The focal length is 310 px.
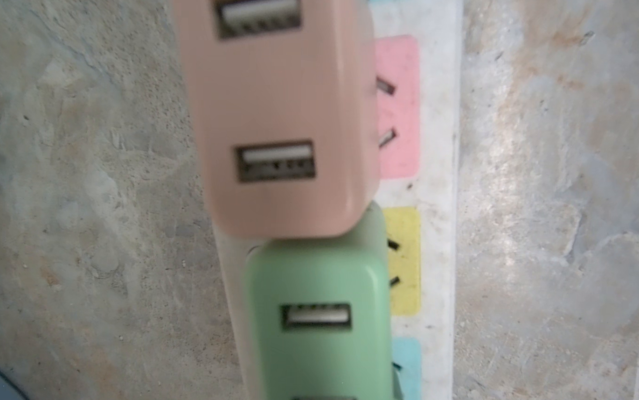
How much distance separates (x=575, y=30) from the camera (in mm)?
102

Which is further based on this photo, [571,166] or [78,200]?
[78,200]

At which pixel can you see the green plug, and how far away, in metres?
(324,361), 0.053 metres

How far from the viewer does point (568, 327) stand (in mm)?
119

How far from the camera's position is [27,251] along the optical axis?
15.5 cm

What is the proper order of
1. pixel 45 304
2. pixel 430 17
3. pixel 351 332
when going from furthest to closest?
pixel 45 304 > pixel 430 17 > pixel 351 332

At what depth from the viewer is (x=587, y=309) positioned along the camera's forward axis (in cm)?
11.6

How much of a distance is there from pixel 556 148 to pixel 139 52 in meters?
0.157

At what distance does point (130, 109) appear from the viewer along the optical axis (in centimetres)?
13.3

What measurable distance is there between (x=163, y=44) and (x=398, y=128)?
0.307 feet

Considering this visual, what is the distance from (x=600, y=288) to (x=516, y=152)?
6.4cm

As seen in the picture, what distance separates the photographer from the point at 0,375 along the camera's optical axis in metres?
0.171

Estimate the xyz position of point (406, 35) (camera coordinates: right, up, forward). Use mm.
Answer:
(23, 39, 83)

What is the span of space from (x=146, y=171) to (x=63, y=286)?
0.238 feet

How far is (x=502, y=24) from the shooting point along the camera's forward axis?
10.5 centimetres

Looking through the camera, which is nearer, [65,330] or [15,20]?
[15,20]

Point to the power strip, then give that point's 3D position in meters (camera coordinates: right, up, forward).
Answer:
(439, 226), at (0.036, -0.008, 0.091)

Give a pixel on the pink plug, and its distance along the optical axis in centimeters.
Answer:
(275,91), 4.5 centimeters

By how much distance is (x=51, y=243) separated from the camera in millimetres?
152

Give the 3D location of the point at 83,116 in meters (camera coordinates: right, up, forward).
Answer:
(-0.093, 0.030, 0.137)
